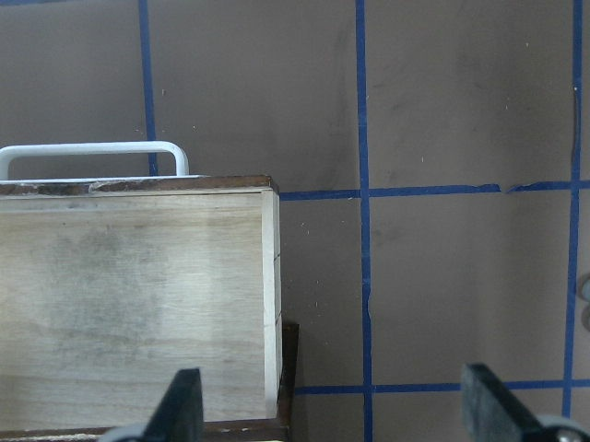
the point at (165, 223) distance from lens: 39.1 cm
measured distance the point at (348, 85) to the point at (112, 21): 27.5 cm
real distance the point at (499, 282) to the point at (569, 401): 17.4 cm
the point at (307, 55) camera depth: 47.8 cm
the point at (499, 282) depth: 50.0 cm
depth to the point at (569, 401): 51.3 cm
